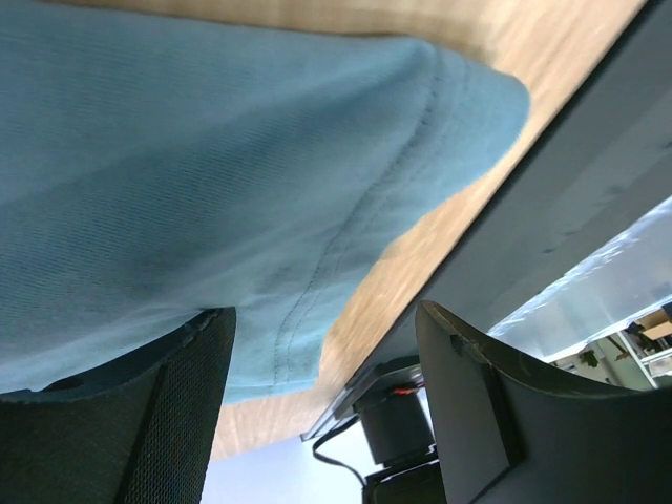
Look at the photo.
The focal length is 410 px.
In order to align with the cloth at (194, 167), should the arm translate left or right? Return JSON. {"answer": "left"}
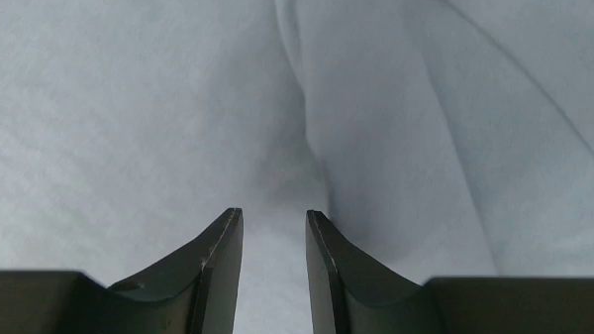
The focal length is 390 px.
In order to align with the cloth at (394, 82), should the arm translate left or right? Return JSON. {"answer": "right"}
